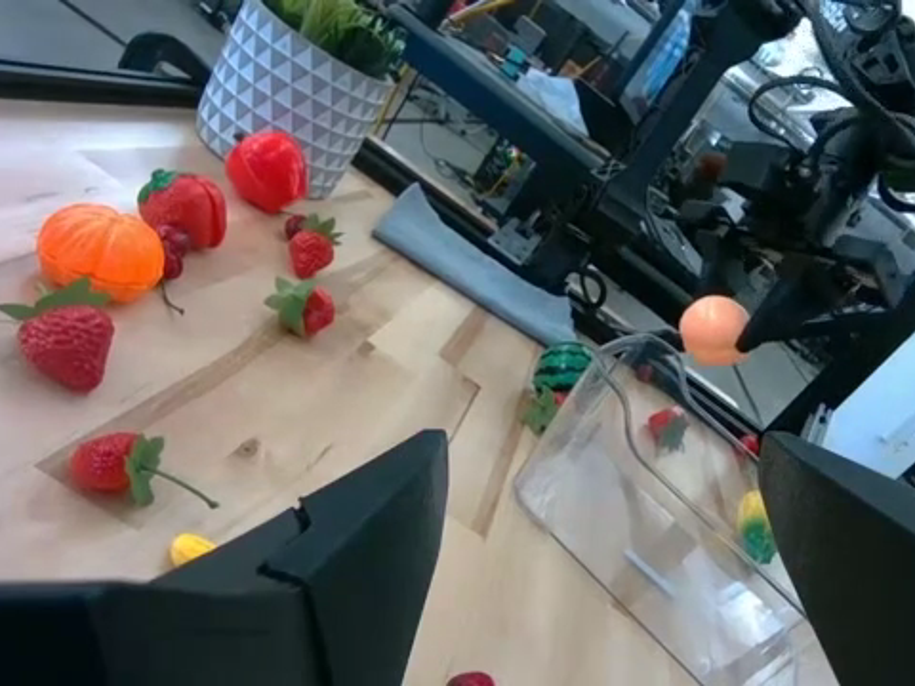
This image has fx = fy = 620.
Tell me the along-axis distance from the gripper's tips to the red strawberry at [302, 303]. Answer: 8.6 inches.
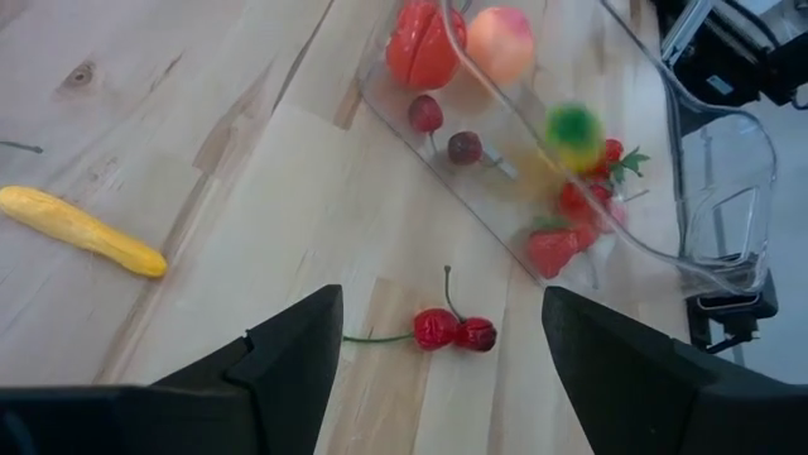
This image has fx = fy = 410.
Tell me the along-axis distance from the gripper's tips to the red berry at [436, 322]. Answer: 3.6 inches.
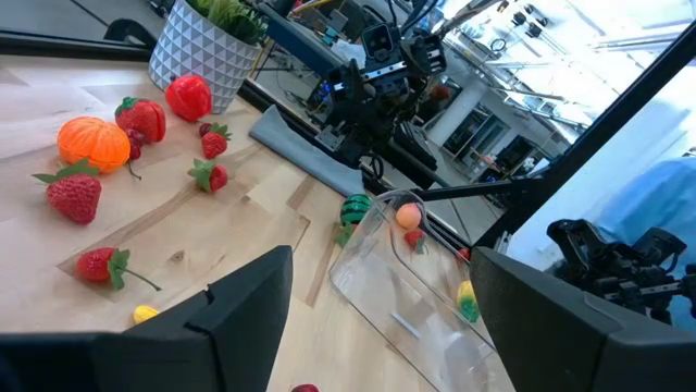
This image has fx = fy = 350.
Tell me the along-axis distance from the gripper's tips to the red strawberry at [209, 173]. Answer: 8.6 inches.
